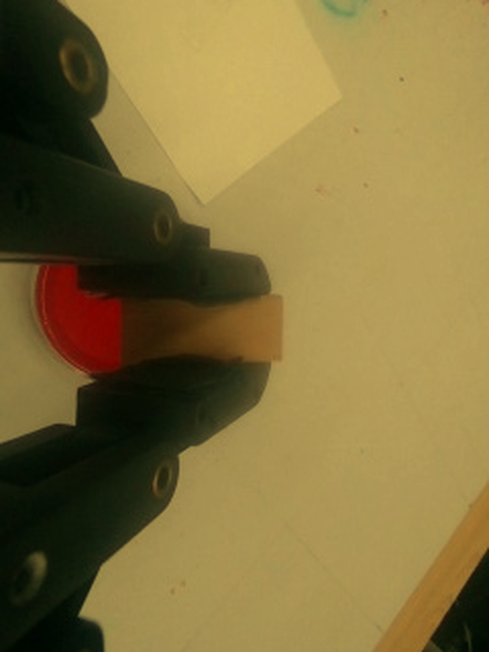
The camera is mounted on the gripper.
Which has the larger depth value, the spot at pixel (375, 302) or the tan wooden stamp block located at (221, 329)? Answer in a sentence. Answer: Of the spot at pixel (375, 302) and the tan wooden stamp block located at (221, 329), the more distant from the viewpoint is the spot at pixel (375, 302).
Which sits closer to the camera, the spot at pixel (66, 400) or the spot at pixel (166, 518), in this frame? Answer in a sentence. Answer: Between the spot at pixel (66, 400) and the spot at pixel (166, 518), the one more in the foreground is the spot at pixel (66, 400).
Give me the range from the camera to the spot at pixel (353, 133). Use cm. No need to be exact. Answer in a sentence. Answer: The spot at pixel (353, 133) is at a depth of 25 cm.
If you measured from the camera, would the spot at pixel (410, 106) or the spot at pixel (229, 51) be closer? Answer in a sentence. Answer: Of the spot at pixel (410, 106) and the spot at pixel (229, 51), the one in front from the camera's view is the spot at pixel (229, 51).
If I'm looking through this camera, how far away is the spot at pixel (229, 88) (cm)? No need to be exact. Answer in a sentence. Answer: The spot at pixel (229, 88) lies at roughly 21 cm from the camera.
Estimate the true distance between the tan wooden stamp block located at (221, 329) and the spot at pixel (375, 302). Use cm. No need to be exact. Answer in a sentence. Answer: Measured in 3D, the distance from the tan wooden stamp block located at (221, 329) to the spot at pixel (375, 302) is 20 cm.
